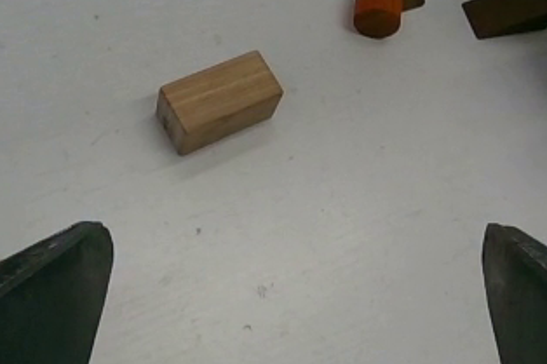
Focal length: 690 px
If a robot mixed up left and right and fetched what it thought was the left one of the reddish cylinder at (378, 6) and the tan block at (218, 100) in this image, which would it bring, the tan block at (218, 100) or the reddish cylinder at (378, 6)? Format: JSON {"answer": "the reddish cylinder"}
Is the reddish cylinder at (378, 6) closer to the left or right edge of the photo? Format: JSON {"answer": "right"}
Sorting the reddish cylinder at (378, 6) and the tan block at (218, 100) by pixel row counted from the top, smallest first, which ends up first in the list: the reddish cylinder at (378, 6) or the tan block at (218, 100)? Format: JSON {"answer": "the reddish cylinder"}
